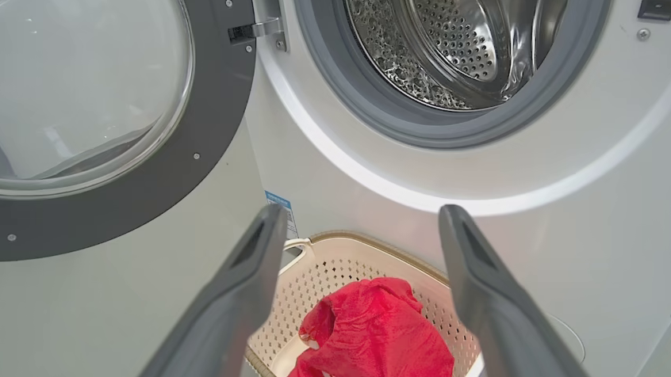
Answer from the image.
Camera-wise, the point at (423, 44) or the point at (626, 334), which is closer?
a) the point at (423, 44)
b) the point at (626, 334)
b)
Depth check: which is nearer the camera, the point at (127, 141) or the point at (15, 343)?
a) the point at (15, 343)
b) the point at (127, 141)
b)
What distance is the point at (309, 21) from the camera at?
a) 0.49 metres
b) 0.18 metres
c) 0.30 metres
a)
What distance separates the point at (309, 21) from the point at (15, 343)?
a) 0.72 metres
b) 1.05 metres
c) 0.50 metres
a)
